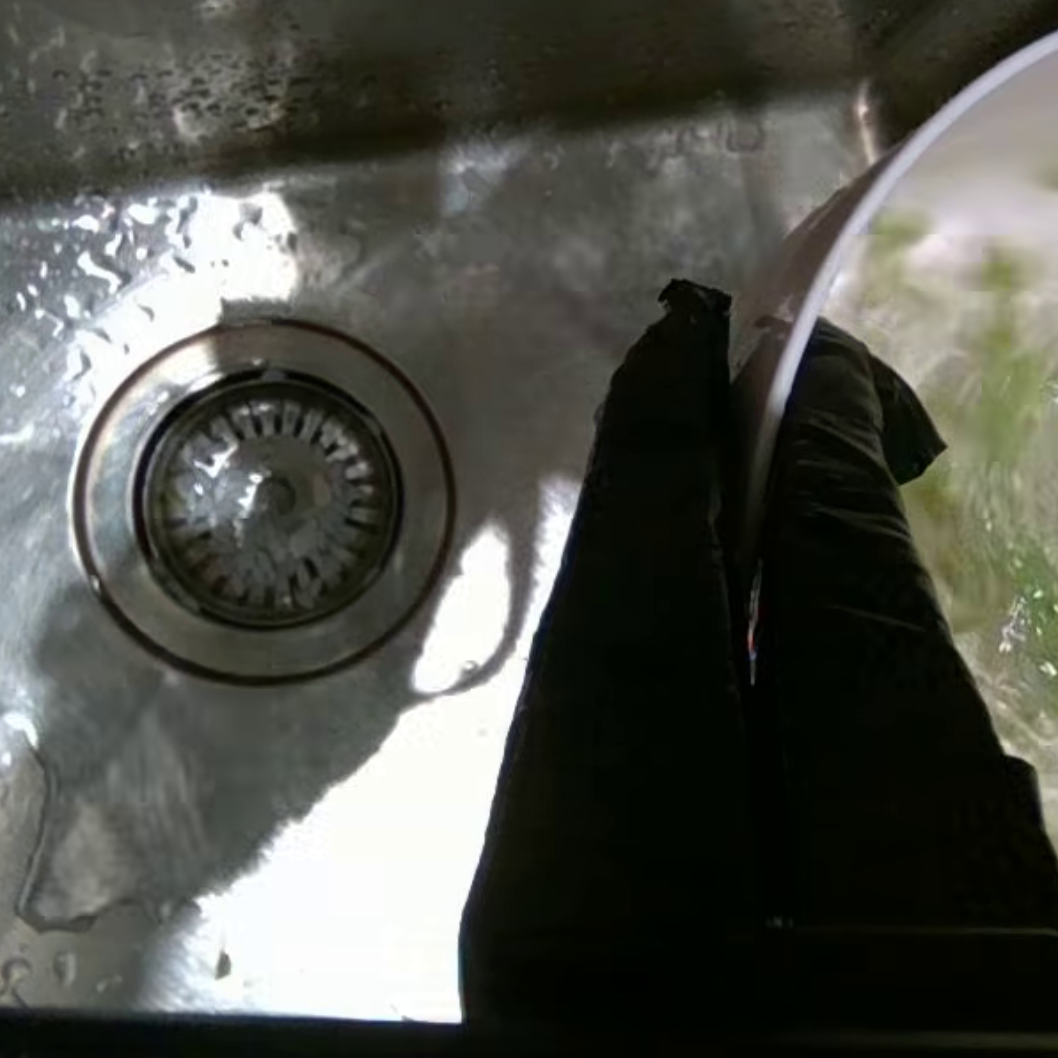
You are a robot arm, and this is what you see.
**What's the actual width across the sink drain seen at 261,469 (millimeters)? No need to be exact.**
118

